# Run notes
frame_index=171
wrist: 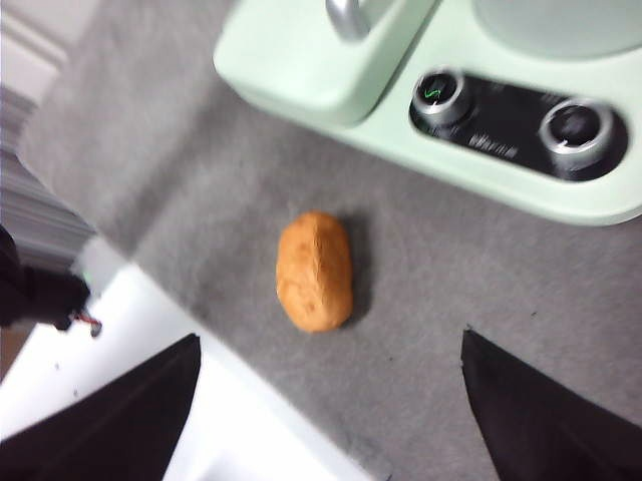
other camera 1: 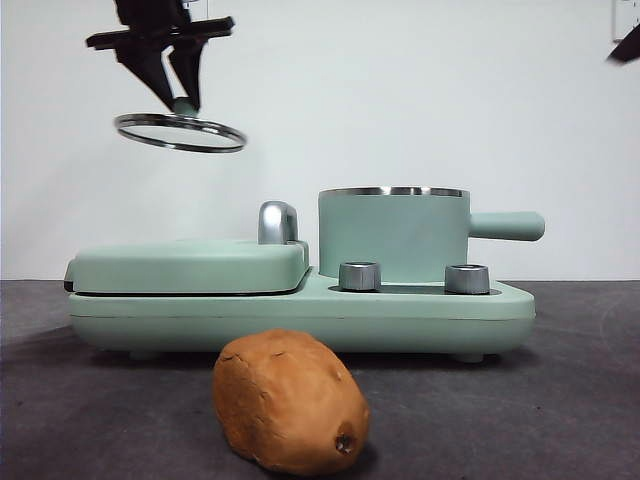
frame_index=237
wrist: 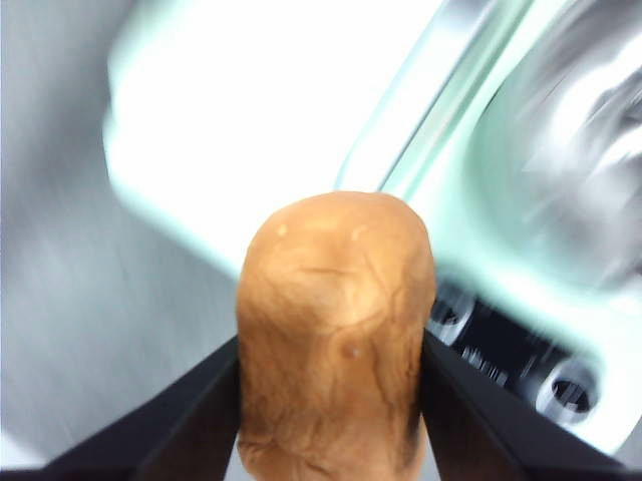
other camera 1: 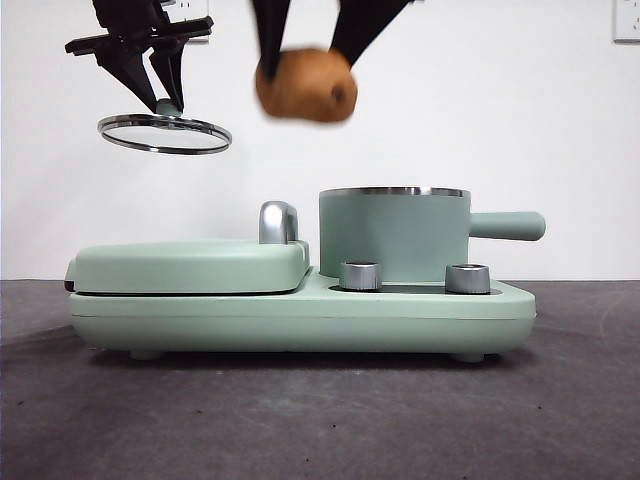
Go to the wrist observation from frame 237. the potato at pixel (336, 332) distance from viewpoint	9.3 cm
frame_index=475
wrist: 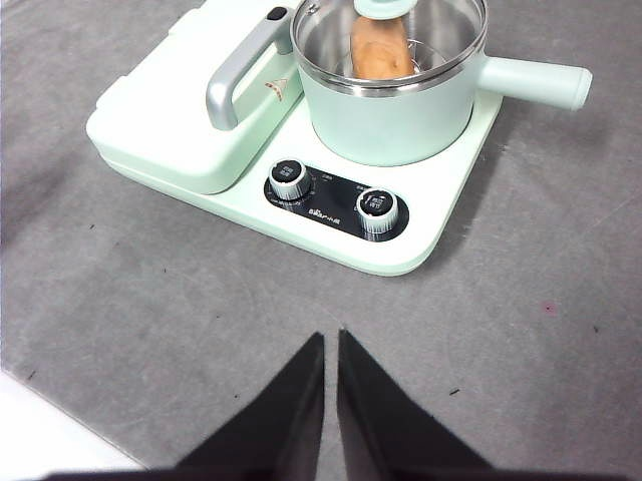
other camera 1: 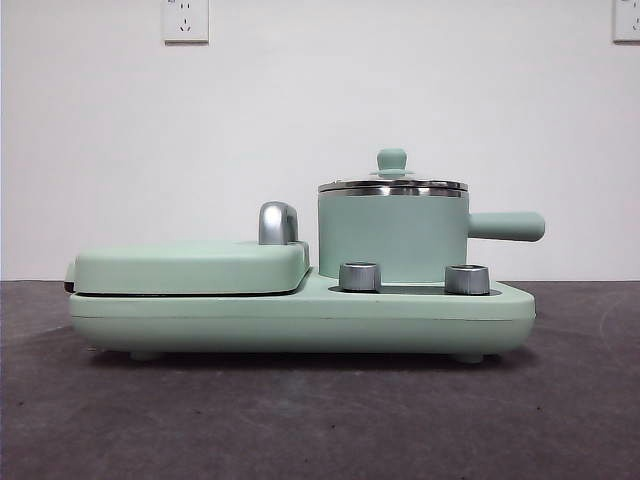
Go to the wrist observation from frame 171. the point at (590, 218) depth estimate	24.4 cm
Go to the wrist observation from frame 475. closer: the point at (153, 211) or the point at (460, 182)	the point at (460, 182)
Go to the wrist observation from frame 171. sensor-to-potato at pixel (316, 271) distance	32.6 cm
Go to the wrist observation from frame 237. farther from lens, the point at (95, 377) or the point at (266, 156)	the point at (95, 377)
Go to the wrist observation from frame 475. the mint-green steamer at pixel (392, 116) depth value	35.2 cm
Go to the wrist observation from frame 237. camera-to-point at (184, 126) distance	25.5 cm
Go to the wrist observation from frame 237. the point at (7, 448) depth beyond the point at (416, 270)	24.2 cm
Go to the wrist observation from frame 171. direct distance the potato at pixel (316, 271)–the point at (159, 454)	22.9 cm
